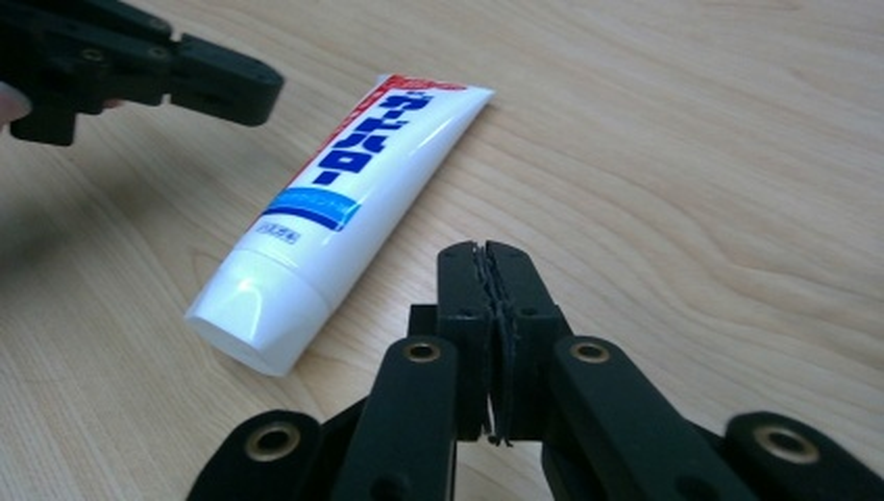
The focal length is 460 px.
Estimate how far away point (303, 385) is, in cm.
15.3
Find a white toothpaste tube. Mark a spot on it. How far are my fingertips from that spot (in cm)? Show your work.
Where the fingertips would meet: pixel (477, 276), depth ≈ 11.2 cm
White toothpaste tube: pixel (292, 266), depth ≈ 13.9 cm
Ahead = object depth − fingertip depth = 13.9 − 11.2 = 2.7 cm
Right of the fingertips ≈ -5.4 cm
Down from the fingertips ≈ -0.2 cm
Distance = √(ahead² + right² + down²) = √(2.7² + (-5.4)² + (-0.2)²) = 6.0 cm
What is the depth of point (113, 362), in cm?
16.7
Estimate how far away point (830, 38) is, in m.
0.211
